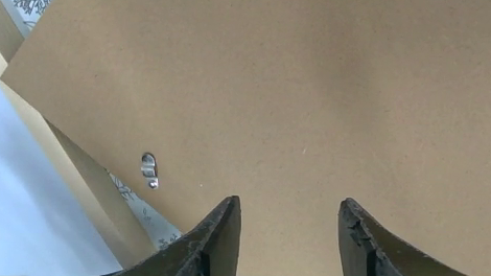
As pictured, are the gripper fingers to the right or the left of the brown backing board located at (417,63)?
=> Left.
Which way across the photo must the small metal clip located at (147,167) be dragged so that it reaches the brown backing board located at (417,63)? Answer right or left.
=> Right.
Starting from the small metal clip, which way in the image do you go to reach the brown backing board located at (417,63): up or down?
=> Up.
